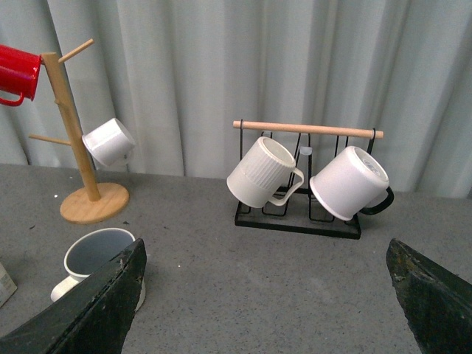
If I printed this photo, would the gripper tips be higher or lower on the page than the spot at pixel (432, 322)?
higher
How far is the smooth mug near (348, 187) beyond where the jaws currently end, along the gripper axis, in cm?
30.1 cm
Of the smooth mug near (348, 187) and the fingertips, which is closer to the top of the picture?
the smooth mug near (348, 187)
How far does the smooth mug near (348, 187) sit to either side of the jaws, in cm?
right 15.9 cm
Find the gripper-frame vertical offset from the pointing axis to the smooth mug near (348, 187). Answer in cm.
down 16.0 cm
